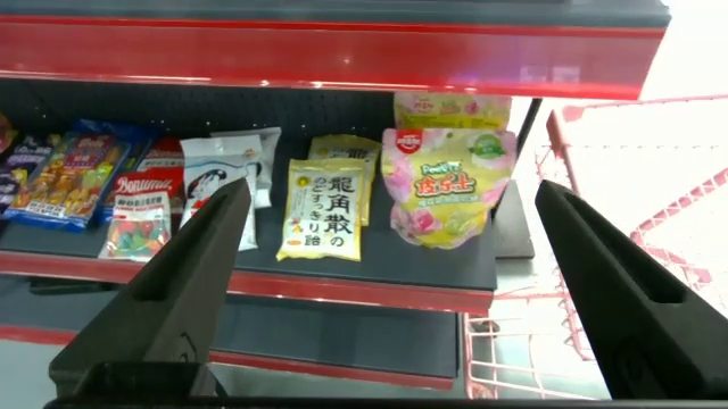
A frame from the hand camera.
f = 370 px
The yellow bag at [322, 223] — depth? A rough figure will do.
=> 24 inches
How wide should I open the fingers to get around the yellow bag at [322, 223]? A rough figure will do.
=> 5 inches
